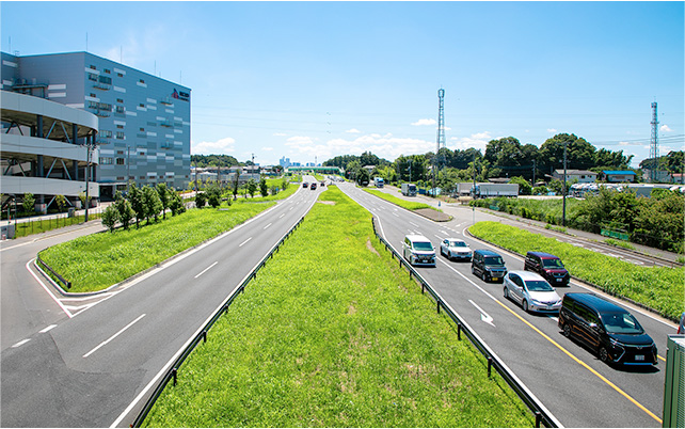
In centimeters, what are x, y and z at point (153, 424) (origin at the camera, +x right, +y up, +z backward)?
(-493, -546, -909)

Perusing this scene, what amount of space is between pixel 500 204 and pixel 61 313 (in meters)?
63.4

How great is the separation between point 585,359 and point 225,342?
13503 millimetres

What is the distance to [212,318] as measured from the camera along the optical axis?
14.7m

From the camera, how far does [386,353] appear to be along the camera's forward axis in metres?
12.7

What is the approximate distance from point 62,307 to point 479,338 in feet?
67.5

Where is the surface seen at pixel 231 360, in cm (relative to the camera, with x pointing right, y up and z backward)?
(-383, -501, -1199)

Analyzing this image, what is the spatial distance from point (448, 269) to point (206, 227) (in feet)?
92.7

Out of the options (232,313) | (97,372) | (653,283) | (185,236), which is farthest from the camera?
(185,236)

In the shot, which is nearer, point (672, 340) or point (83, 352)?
point (672, 340)

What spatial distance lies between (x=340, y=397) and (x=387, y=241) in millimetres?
27773

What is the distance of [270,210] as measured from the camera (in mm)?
65312

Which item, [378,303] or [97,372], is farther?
[378,303]

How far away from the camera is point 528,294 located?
17.9 metres

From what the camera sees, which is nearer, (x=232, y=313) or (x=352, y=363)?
(x=352, y=363)

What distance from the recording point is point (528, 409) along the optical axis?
9.85m

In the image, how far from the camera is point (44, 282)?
22578 mm

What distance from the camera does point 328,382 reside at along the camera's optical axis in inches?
430

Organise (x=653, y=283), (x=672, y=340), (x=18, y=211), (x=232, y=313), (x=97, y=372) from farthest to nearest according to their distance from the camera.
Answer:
1. (x=18, y=211)
2. (x=653, y=283)
3. (x=232, y=313)
4. (x=97, y=372)
5. (x=672, y=340)

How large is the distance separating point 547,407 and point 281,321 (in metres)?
9.99

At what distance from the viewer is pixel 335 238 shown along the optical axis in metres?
34.9

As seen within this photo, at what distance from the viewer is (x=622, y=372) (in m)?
12.1

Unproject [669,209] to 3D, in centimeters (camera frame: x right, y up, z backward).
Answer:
(3212, 47, -3425)
